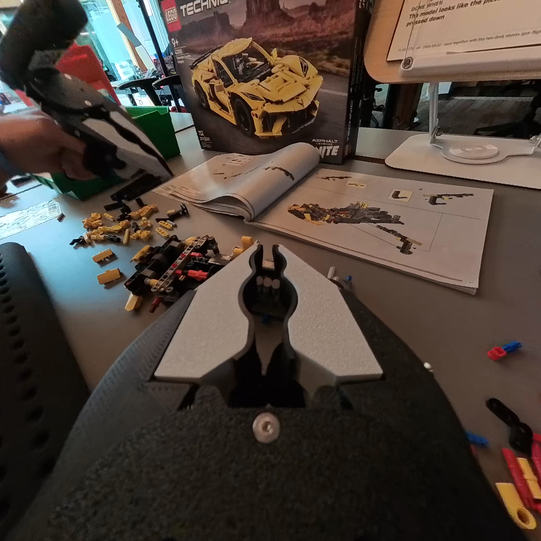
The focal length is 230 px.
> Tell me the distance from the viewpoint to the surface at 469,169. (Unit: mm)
Roughly 340 millimetres from the viewpoint.
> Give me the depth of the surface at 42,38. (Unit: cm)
That's 22.2 centimetres.
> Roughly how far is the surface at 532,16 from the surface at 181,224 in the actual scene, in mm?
The distance is about 454 millimetres.
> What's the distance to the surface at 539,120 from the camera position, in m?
Depth: 1.865 metres.
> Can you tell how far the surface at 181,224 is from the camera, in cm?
That's 35.6 centimetres.
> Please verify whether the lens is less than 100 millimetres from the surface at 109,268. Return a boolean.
False
